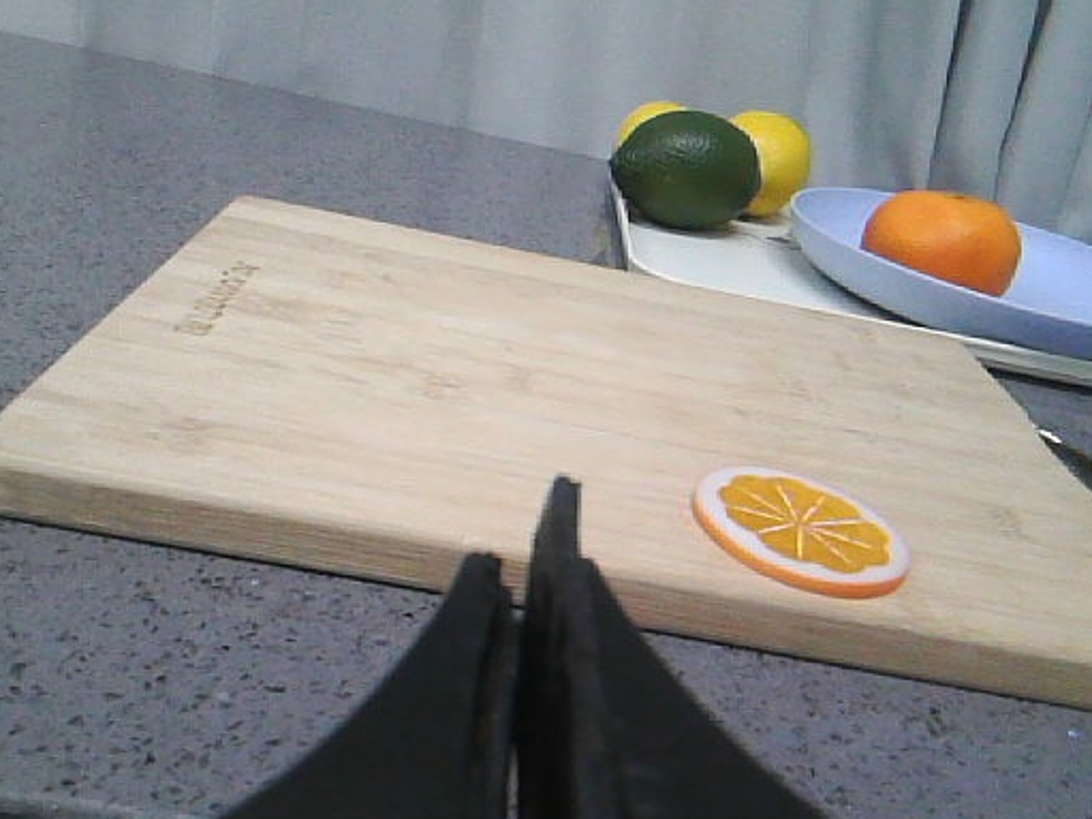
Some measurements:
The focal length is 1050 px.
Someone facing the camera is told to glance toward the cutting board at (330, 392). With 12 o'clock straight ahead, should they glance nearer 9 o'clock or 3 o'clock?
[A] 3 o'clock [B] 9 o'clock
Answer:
A
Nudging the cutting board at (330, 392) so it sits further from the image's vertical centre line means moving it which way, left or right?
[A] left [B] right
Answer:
A
